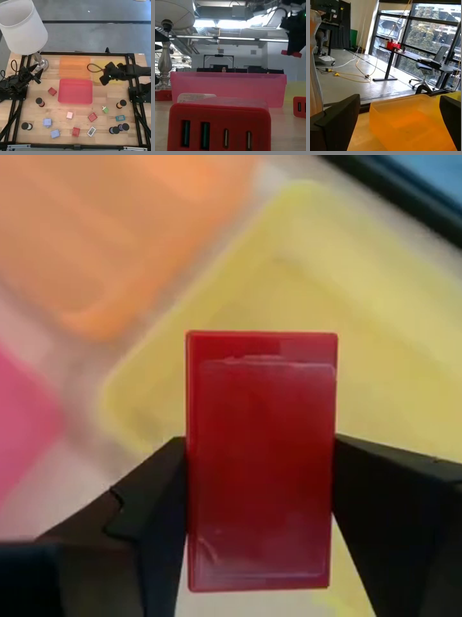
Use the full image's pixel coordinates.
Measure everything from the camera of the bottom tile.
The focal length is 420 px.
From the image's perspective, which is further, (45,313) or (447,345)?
(447,345)

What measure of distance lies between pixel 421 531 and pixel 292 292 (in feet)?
0.828

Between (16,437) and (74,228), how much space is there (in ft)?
0.497

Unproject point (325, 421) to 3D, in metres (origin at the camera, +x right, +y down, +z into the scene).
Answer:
(0.022, 0.008, 0.097)

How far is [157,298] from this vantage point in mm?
289

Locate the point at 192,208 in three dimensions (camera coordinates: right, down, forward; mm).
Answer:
(-28, -132, 309)

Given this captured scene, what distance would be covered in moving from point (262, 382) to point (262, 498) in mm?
27

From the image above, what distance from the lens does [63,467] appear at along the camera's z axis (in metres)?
0.256

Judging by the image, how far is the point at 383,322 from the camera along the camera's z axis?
0.985ft

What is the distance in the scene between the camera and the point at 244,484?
0.313 ft

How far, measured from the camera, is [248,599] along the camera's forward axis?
24.9 cm

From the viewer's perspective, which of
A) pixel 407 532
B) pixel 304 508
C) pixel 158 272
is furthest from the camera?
pixel 158 272

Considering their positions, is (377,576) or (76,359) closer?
(377,576)

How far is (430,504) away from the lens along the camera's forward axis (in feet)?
0.211

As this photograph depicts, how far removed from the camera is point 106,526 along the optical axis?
0.202ft

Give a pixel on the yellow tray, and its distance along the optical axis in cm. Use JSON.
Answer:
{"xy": [430, 374], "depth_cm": 29.4}

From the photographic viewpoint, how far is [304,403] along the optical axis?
3.78 inches

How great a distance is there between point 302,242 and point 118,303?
0.141 meters
